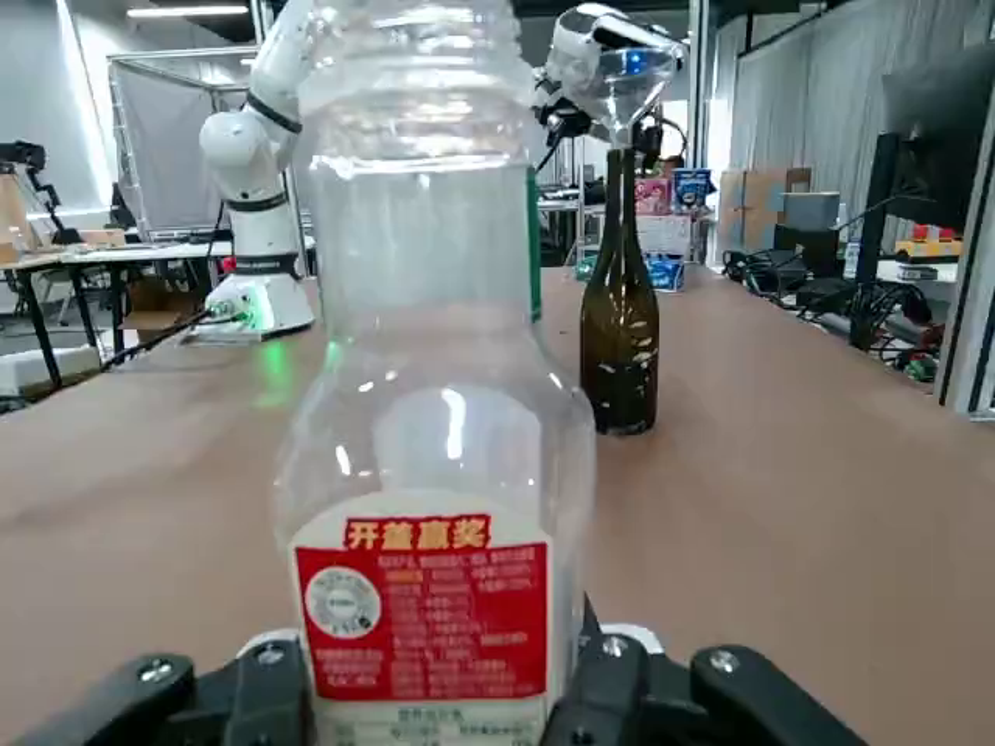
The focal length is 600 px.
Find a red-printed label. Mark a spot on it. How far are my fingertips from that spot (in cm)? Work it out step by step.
Where the fingertips would meet: pixel (466, 586), depth ~ 15.6 cm
Red-printed label: pixel (420, 613), depth ~ 9.6 cm
Ahead = object depth - fingertip depth = 9.6 - 15.6 = -6.0 cm
Right of the fingertips ~ -0.4 cm
Down from the fingertips ~ -1.7 cm
Total distance = sqrt(ahead**2 + right**2 + down**2) = sqrt((-6.0)**2 + (-0.4)**2 + (-1.7)**2) = 6.2 cm
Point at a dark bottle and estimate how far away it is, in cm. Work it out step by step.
Position in the image: (619, 317)
Edges: (619, 149), (619, 434)
Apparent span = 434 - 149 = 285 px
True span ~ 29.2 cm
Depth = focal length * true span / apparent span = 600 * 29.2 / 285 = 61.5 cm
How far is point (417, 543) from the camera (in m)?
0.094
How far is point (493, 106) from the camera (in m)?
0.100
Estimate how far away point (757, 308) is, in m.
1.175
